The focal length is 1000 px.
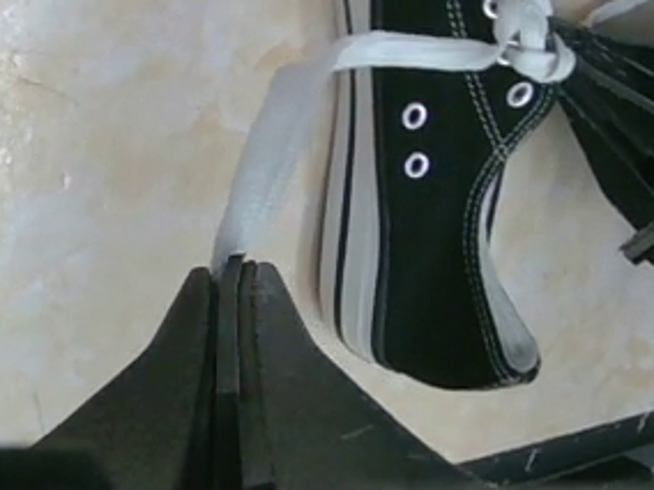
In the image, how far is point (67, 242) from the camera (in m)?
0.289

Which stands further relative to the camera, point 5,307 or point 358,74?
point 358,74

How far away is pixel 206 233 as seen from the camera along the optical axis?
1.061 feet

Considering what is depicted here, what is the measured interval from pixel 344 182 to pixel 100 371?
102 mm

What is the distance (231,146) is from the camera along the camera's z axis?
0.317m

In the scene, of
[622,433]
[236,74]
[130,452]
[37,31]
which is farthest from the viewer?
[622,433]

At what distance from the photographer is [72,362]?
30.6 cm

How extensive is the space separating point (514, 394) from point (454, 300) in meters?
0.155

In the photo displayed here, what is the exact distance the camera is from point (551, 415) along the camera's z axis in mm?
519

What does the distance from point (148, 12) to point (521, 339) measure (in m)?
0.171

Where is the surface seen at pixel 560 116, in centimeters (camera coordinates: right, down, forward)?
(9.9, -5.6, 43.3)

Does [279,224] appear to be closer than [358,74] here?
No

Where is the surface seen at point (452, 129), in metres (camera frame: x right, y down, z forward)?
(0.040, -0.038, 0.329)

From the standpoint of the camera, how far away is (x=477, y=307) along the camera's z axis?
349 millimetres

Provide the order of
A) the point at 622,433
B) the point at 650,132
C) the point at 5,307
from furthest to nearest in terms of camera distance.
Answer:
the point at 622,433 → the point at 650,132 → the point at 5,307

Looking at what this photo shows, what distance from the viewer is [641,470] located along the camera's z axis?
2.011 feet

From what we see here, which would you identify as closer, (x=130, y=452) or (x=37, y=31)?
(x=130, y=452)

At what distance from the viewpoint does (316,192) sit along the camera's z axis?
0.349 m

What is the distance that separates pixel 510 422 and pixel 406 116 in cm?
22.5

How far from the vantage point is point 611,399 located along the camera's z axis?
1.828 ft

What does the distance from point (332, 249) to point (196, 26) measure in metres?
0.098

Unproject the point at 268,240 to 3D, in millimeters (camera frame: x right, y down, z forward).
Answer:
(-21, -2, 343)

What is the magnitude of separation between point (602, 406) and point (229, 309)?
0.461 m
